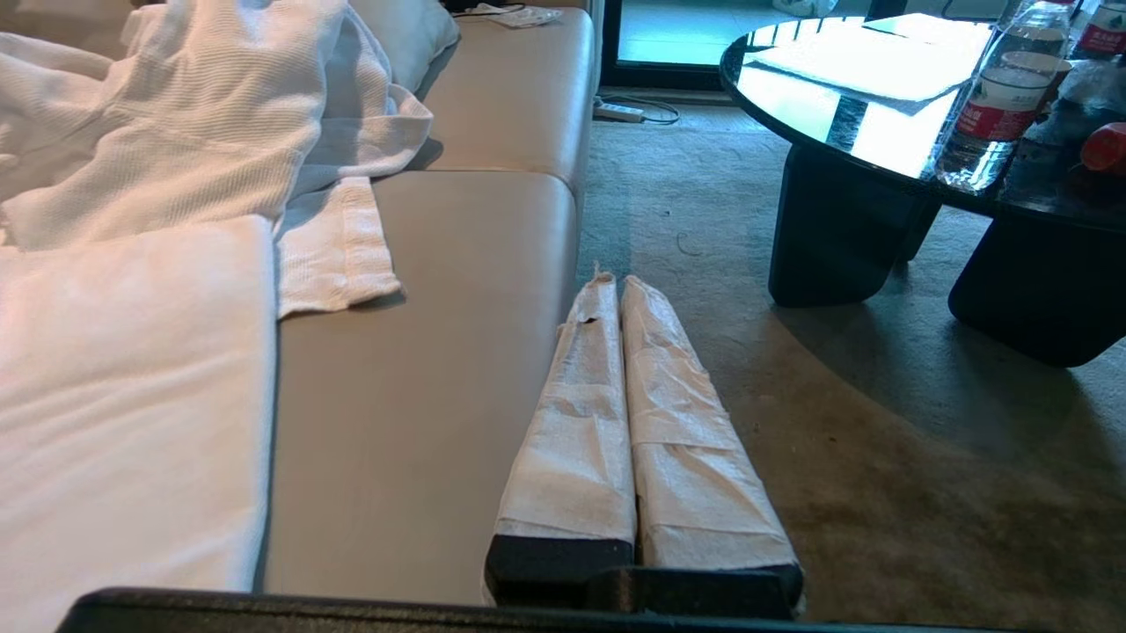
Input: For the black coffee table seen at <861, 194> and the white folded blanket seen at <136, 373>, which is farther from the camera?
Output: The black coffee table
